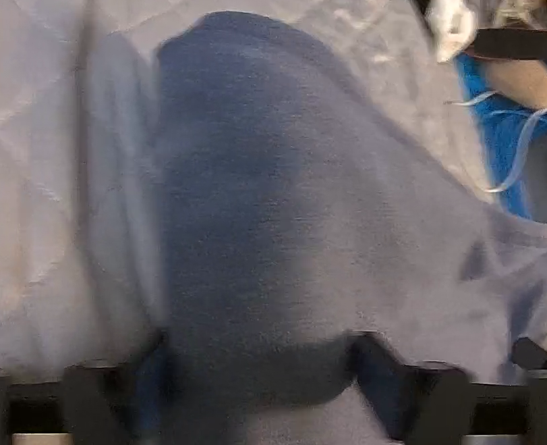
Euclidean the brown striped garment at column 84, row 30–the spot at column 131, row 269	No brown striped garment in view
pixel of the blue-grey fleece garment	column 270, row 175
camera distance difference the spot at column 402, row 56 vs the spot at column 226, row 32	30 cm
